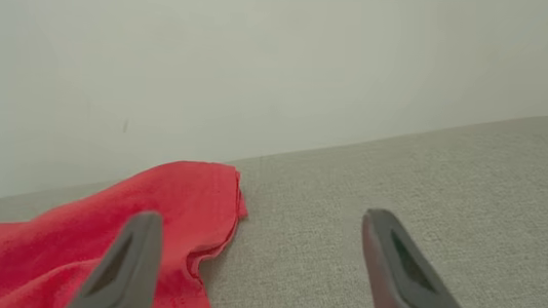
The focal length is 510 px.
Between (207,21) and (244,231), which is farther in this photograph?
(207,21)

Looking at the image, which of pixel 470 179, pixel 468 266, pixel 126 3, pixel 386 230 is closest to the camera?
pixel 386 230

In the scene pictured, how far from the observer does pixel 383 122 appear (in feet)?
2.043

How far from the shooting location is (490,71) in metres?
0.605

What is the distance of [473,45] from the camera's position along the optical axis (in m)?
0.595

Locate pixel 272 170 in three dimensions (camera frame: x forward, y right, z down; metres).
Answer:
(0.416, 0.000, 0.014)

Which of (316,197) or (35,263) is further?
(316,197)

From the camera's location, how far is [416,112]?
61.9 cm

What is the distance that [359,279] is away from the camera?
266mm

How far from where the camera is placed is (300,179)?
39.2 centimetres

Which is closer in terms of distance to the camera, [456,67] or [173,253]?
[173,253]

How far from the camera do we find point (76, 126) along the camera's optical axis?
2.006 feet

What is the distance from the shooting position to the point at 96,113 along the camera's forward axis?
0.607 meters

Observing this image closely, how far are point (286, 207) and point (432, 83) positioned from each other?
1.110 feet

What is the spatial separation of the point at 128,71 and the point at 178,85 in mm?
57

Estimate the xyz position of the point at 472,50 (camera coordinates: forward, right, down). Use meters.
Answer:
(0.596, 0.232, -0.119)

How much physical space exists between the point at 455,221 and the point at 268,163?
0.176m

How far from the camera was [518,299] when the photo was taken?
24.1cm

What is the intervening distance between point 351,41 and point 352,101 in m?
0.069

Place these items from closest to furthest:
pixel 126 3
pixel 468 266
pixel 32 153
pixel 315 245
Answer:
1. pixel 468 266
2. pixel 315 245
3. pixel 126 3
4. pixel 32 153

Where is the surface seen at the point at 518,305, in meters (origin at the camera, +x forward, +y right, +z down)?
(0.237, 0.121, 0.074)

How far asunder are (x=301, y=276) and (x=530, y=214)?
15.3 cm

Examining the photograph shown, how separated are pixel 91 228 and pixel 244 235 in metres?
0.095
